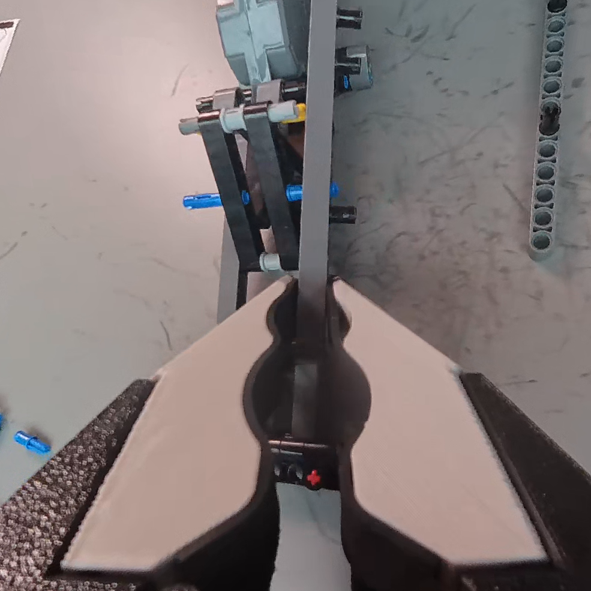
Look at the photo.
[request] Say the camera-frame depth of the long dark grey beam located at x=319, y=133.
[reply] 0.149 metres.
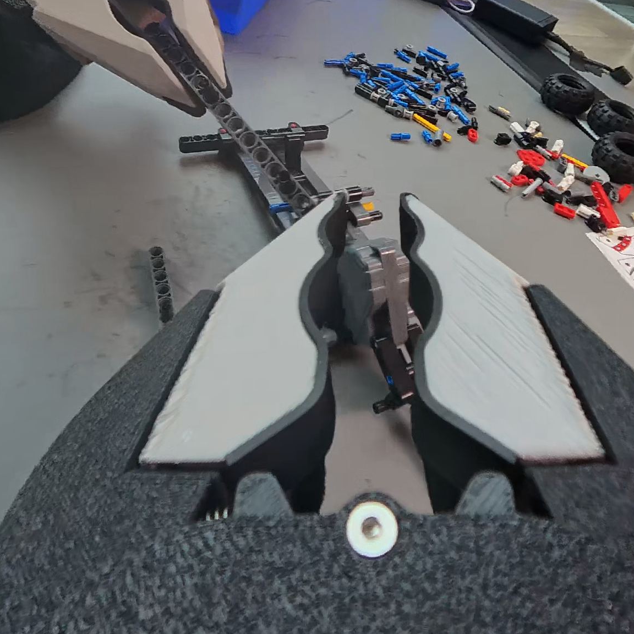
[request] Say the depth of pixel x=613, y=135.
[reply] 0.351 metres.
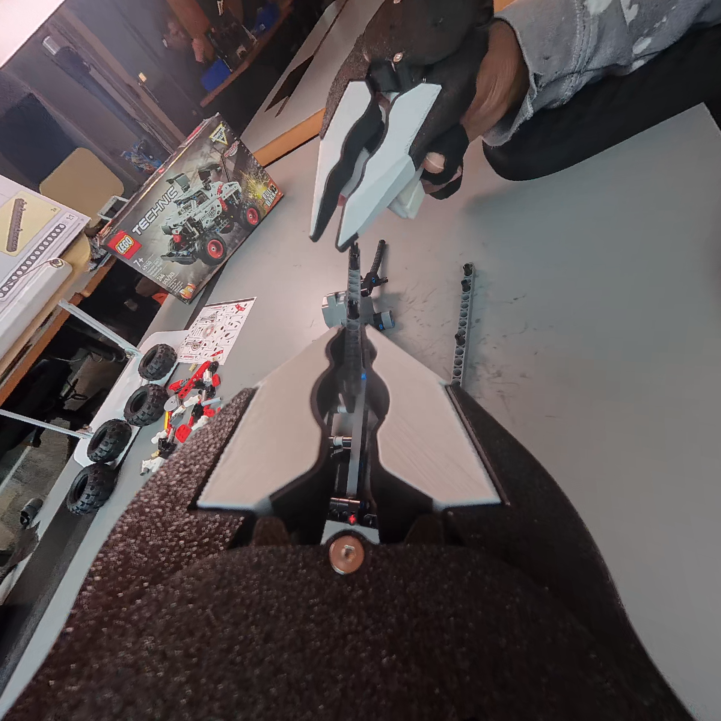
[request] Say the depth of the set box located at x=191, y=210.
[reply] 0.474 metres.
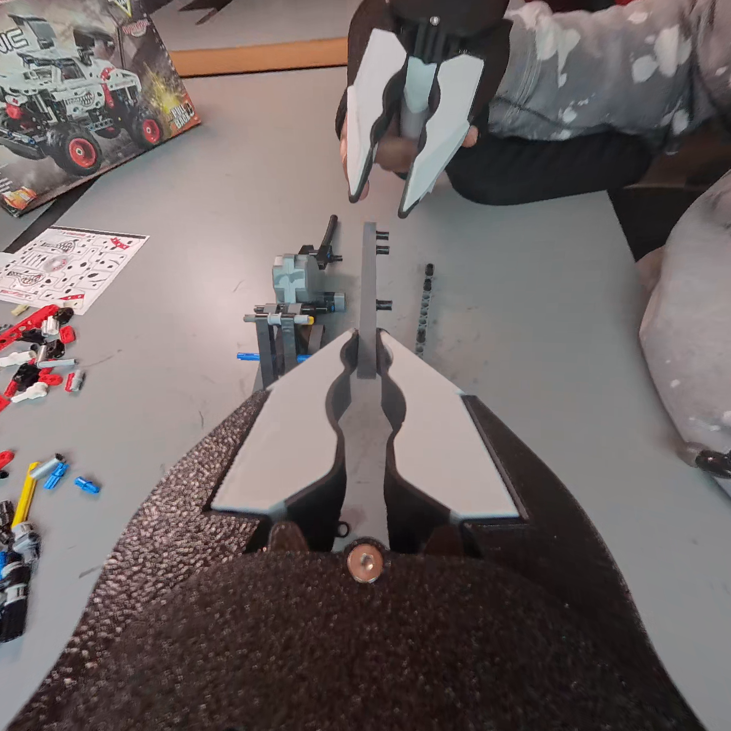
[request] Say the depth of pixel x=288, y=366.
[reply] 0.186 metres.
